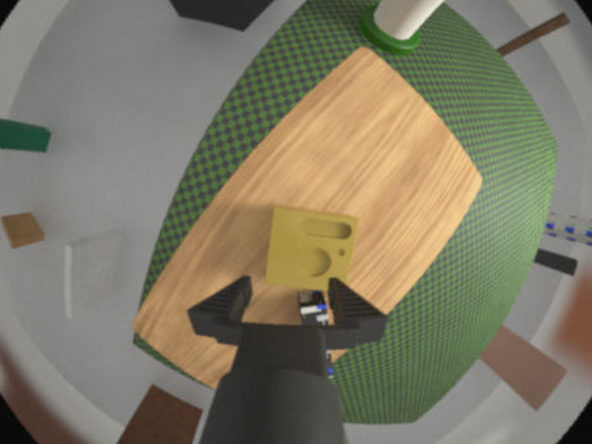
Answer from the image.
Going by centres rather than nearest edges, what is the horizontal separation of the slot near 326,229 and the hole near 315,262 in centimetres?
Approx. 3.5 cm.
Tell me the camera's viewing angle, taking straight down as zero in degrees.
Approx. 9 deg.
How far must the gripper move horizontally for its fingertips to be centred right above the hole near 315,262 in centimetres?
Approx. 2.7 cm.
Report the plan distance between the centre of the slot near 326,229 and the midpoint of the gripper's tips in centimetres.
Approx. 5.3 cm.
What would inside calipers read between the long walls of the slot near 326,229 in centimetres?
Approx. 1.6 cm.
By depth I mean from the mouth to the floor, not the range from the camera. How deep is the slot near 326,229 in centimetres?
Approx. 0.6 cm.
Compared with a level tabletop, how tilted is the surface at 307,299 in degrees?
Approx. 90 deg.
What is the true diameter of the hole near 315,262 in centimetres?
Approx. 3.0 cm.
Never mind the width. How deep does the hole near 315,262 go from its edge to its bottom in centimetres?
Approx. 0.4 cm.
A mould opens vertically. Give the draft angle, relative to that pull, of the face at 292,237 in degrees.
Approx. 90 deg.
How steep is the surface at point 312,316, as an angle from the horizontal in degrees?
Approx. 0 deg.
